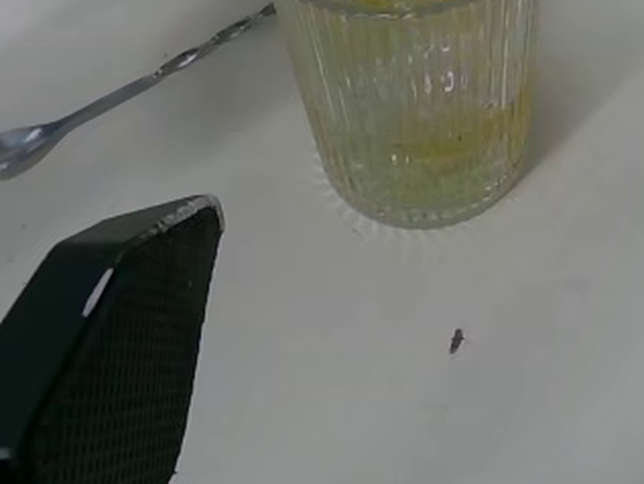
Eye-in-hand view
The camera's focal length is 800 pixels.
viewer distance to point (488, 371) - 220 mm.
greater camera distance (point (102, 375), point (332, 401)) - Point (332, 401).
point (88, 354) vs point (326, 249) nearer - Point (88, 354).
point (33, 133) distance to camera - 283 mm.
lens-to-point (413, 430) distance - 216 mm.
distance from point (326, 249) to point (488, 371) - 62 mm.
